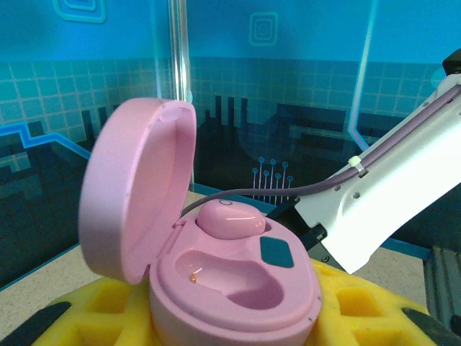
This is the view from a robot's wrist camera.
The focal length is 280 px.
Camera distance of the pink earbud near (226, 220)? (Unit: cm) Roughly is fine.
8 centimeters
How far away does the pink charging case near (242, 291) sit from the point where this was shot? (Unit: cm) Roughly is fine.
6 centimeters
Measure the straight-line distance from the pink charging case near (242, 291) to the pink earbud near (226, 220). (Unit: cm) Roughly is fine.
2 centimeters
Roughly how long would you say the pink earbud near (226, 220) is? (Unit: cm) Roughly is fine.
2 centimeters
